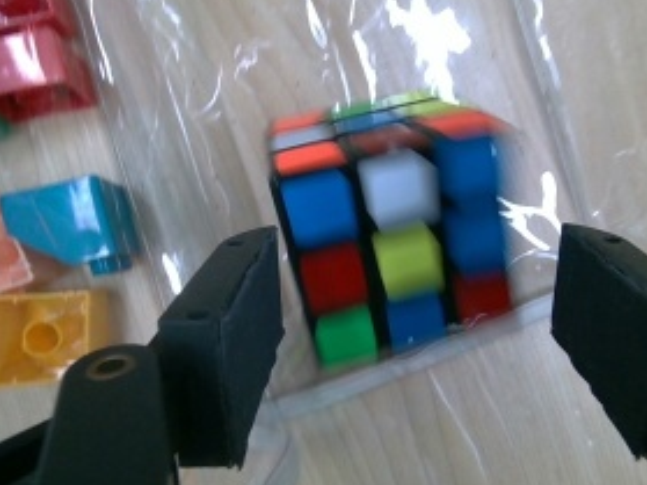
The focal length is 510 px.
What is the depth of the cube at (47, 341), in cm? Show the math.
Physical size ≈ 3.2 cm
Edge pixels: (45, 292), (50, 380)
Apparent size = sqrt((50 - 45)^2 + (380 - 292)^2) = 88 px
Distance from the camera = focal length * physical size / apparent size = 510 * 3.2 / 88 = 18.5 cm
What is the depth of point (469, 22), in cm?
23.8
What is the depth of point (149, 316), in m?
0.204
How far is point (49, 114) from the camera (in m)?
0.200
